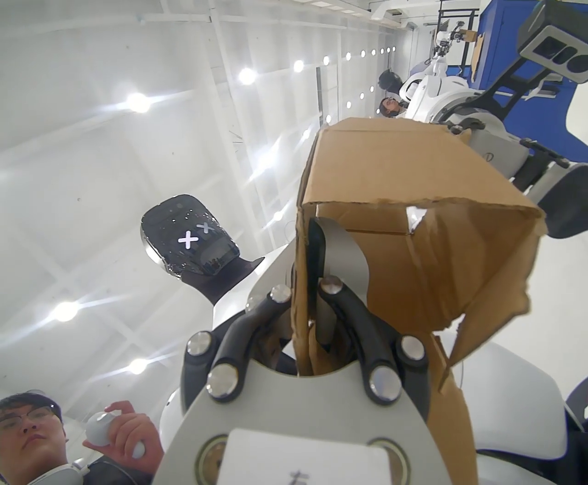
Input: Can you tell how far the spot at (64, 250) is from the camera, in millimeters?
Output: 2619 mm
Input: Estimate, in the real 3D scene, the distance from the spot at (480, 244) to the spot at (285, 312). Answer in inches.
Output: 3.9 in
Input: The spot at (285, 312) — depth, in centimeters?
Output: 8.2 cm
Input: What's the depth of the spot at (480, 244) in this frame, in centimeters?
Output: 10.6 cm
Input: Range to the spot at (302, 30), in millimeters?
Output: 4685 mm
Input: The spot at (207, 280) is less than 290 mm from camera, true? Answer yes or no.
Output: No
